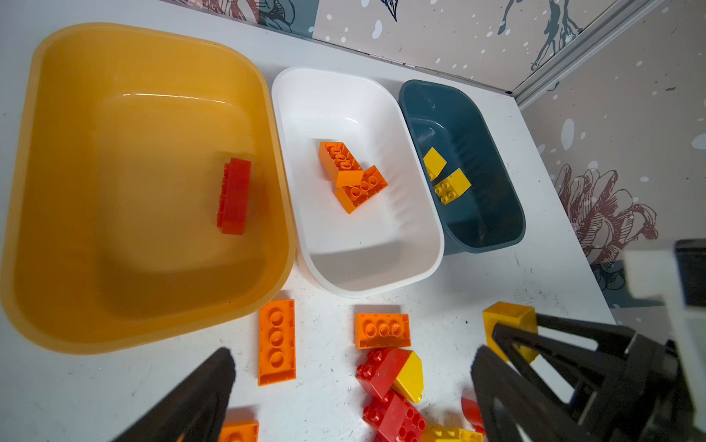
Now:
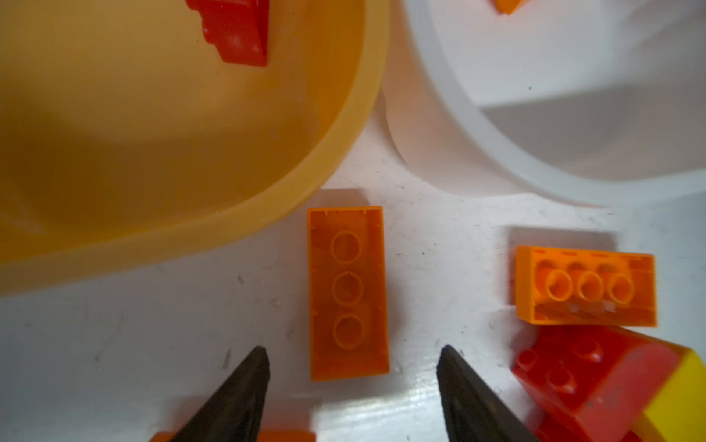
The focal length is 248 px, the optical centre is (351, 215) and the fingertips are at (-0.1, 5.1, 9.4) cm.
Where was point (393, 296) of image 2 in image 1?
[299, 343]
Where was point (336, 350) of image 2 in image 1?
[271, 370]
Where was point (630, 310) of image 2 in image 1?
[400, 340]
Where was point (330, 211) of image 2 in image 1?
[271, 302]
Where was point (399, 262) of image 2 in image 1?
[302, 326]
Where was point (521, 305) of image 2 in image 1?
[356, 342]
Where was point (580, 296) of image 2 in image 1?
[379, 335]
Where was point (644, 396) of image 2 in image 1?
[395, 371]
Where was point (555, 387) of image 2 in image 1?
[364, 374]
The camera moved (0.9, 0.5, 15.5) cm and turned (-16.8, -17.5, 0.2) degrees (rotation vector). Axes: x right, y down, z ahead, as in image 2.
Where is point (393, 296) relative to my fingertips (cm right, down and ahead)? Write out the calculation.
Same point in image 1: (299, 343)
Lens distortion: small, but non-square pixels can throw off triangulation
Estimated depth ~ 11.7 cm
Right of the camera ~ 1.9 cm
Down from the camera ~ 3.6 cm
From the fingertips = (right, down, depth) - fingertips = (1.9, 3.6, 11.7) - (-0.1, 5.1, 9.4) = (2.0, -1.5, 2.3) cm
Is that point where the fingertips would close? no
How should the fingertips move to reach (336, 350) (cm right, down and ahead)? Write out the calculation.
Same point in image 1: (271, 370)
Lens distortion: small, but non-square pixels can throw off triangulation
Estimated depth ~ 10.1 cm
Right of the camera ~ -0.6 cm
Down from the camera ~ 5.1 cm
From the fingertips = (right, down, depth) - fingertips = (-0.6, 5.1, 10.1) - (-0.1, 5.1, 9.4) = (-0.5, 0.0, 0.7) cm
Is that point where the fingertips would close? maybe
